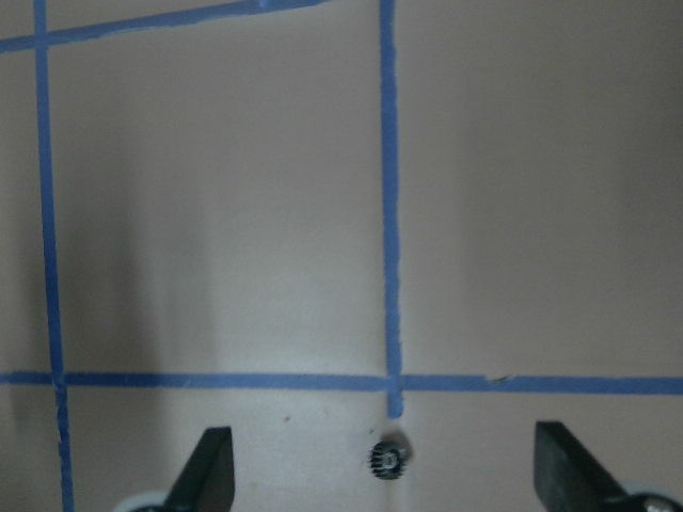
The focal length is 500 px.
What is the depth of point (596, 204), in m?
0.279
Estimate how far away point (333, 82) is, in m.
0.306
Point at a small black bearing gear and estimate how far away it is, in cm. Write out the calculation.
Pixel: (387, 456)
Endpoints: (381, 477), (393, 442)
Size in pixels = √((393 − 381)² + (477 − 442)²) = 37 px
Real size ≈ 2.4 cm
Depth = focal length × real size / size in pixels = 500 × 2.4 / 37 = 32.4 cm
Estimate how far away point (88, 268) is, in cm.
34.8
